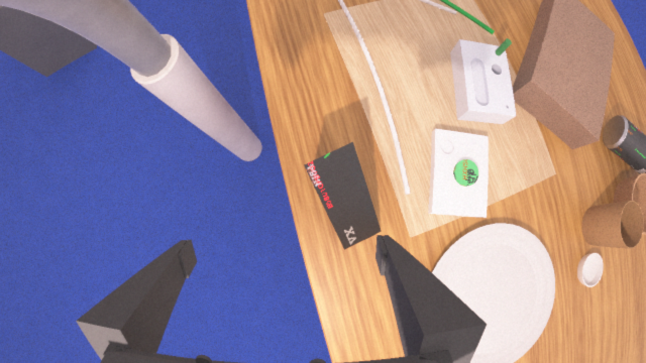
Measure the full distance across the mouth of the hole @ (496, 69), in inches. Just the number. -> 0.7
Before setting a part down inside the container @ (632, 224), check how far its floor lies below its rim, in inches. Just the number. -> 3.4
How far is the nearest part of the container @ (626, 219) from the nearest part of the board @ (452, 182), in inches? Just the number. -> 8.0
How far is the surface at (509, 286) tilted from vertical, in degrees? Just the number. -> 90
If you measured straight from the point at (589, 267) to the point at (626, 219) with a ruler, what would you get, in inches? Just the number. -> 4.0
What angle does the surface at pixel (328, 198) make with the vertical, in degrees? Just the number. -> 43
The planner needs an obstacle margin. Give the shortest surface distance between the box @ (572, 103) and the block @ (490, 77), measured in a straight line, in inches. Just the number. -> 0.7
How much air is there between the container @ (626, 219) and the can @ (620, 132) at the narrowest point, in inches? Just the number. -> 3.8
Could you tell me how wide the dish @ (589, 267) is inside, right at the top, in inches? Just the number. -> 2.1
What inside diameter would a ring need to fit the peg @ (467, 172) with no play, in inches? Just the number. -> 1.4
